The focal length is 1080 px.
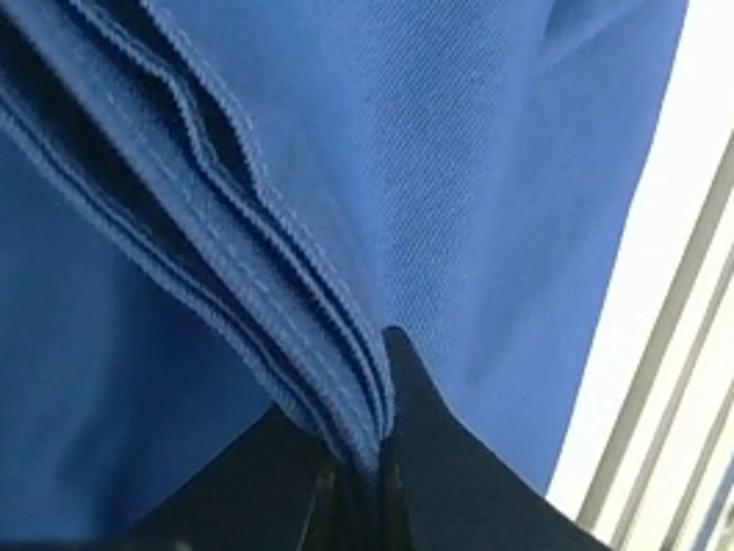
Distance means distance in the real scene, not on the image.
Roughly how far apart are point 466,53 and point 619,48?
0.070m

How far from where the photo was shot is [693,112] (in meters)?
0.346

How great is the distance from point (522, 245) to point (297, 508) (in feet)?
0.488

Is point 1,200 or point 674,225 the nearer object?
point 1,200

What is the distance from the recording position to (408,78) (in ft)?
0.535

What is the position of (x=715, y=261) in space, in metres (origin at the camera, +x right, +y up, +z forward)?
(0.122, 0.005, 0.378)

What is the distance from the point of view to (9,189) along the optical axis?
15.2cm

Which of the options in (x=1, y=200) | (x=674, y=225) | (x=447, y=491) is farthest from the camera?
(x=674, y=225)

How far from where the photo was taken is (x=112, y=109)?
0.345 ft

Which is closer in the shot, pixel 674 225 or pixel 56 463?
pixel 56 463

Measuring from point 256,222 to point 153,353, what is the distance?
0.181ft

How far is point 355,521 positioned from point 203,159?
0.039 m

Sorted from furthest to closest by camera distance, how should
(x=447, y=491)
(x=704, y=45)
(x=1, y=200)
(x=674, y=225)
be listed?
(x=674, y=225), (x=704, y=45), (x=1, y=200), (x=447, y=491)

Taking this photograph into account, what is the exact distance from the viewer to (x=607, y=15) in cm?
21.0

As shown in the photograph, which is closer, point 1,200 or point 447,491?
point 447,491

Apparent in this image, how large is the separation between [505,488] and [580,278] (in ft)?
0.519

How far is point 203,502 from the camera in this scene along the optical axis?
0.302 feet

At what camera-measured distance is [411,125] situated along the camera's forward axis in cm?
16.5

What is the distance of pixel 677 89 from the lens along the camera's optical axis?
0.337m

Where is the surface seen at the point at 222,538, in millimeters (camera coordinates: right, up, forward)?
(-11, -20, 84)

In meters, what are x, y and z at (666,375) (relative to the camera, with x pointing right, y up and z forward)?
(0.107, -0.035, 0.387)

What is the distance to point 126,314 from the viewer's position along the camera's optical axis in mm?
159

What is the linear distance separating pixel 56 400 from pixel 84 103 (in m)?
0.070
